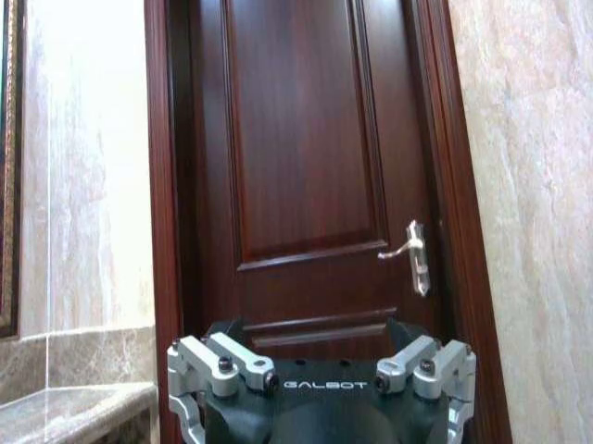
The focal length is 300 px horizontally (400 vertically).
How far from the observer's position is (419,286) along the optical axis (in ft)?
2.594

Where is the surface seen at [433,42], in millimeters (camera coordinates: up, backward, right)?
(339, -743, 327)

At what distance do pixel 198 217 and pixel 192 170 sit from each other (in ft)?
0.380

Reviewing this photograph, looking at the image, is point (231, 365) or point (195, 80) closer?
point (231, 365)

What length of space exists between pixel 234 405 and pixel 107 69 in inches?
45.38

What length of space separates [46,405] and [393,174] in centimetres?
101.3

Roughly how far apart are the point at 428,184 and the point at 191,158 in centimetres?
71.8

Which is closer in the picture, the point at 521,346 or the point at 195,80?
the point at 521,346

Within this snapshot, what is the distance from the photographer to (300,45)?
95.0 cm

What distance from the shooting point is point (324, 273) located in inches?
34.04

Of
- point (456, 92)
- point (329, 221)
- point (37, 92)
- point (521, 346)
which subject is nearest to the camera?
point (521, 346)

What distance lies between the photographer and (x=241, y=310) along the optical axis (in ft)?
2.990

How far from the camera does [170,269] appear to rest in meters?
0.849

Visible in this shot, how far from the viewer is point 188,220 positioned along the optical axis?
925mm

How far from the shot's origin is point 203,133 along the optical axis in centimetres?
99.8

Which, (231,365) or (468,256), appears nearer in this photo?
(231,365)

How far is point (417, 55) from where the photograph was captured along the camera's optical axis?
2.626 feet

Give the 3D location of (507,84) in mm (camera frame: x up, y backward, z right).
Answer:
(247, -704, 484)

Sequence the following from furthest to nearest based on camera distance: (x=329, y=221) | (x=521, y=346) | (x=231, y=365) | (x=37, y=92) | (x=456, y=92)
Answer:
1. (x=37, y=92)
2. (x=329, y=221)
3. (x=456, y=92)
4. (x=521, y=346)
5. (x=231, y=365)

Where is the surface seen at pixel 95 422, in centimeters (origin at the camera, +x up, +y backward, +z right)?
(-31.5, -63.5, -43.6)

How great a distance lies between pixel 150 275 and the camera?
2.884ft

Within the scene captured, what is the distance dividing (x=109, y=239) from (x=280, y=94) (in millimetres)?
627

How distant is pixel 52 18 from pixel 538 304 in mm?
1597
